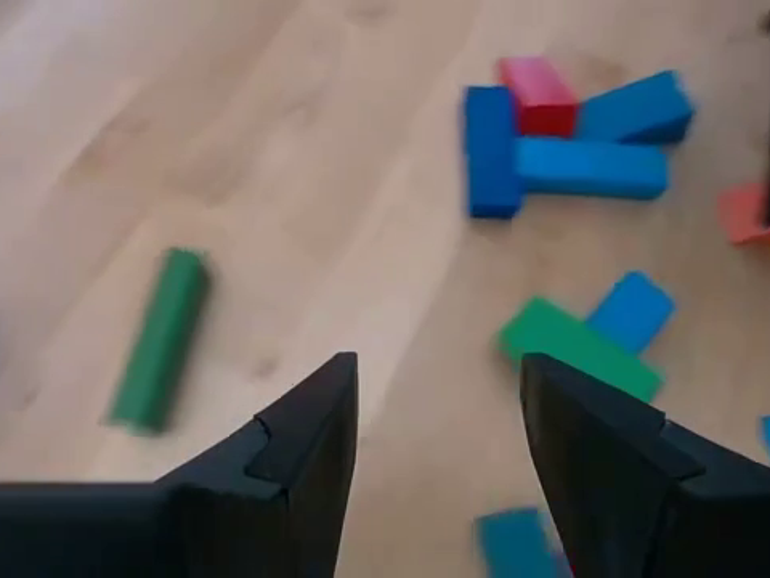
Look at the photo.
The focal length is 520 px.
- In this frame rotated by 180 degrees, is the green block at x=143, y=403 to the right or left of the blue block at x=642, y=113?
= right
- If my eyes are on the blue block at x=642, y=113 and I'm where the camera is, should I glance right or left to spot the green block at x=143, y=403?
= left
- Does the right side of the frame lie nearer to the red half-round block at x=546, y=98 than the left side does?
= yes
